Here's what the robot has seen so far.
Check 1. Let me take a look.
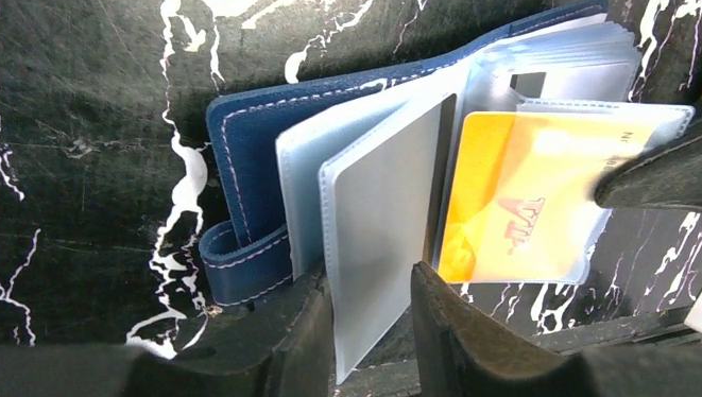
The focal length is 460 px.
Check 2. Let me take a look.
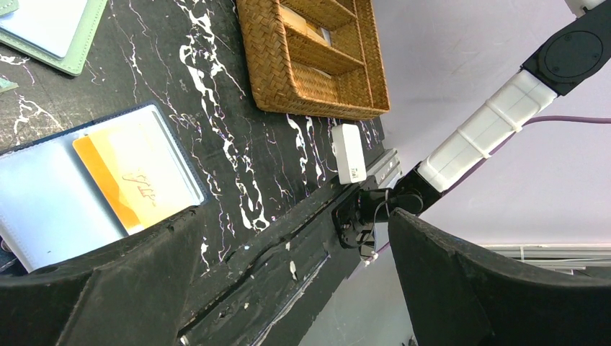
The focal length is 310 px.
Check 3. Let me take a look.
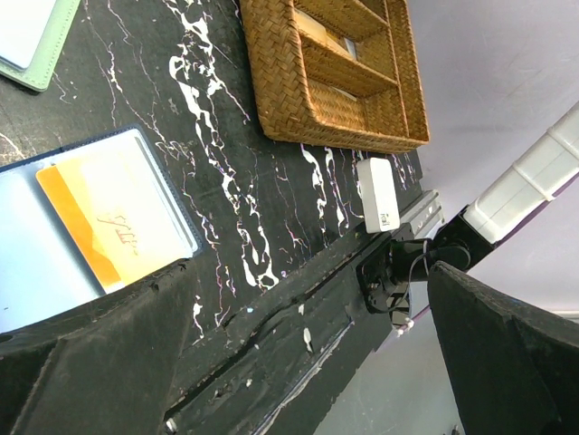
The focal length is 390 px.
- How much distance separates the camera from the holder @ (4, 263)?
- Approximately 19.5 centimeters.
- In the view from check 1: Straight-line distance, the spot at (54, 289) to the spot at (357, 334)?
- Approximately 8.5 centimeters.
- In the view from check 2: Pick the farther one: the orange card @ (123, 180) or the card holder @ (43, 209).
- The orange card.
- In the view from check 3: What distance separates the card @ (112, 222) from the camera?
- Approximately 24.3 centimeters.
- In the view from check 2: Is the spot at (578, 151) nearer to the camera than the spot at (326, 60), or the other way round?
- The spot at (326, 60).
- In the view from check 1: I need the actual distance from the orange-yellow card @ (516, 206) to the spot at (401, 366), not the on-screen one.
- Approximately 10.3 centimeters.
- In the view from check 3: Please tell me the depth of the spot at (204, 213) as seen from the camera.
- Approximately 32.4 centimeters.
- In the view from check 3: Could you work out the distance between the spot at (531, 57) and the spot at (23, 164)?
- Approximately 73.6 centimeters.
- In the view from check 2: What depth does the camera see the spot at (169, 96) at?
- Approximately 28.9 centimeters.
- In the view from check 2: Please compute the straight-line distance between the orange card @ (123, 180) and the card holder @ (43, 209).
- Approximately 5.3 centimeters.
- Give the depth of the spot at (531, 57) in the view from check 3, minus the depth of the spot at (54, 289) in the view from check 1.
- 51.1 centimeters.
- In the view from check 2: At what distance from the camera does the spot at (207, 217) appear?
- Approximately 30.7 centimeters.
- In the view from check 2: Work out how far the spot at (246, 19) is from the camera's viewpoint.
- Approximately 36.8 centimeters.
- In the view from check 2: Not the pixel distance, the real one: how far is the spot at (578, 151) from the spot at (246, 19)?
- Approximately 69.2 centimeters.
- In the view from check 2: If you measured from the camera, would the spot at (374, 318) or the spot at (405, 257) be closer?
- The spot at (405, 257).
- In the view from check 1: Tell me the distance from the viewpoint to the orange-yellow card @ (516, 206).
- Approximately 15.0 centimeters.
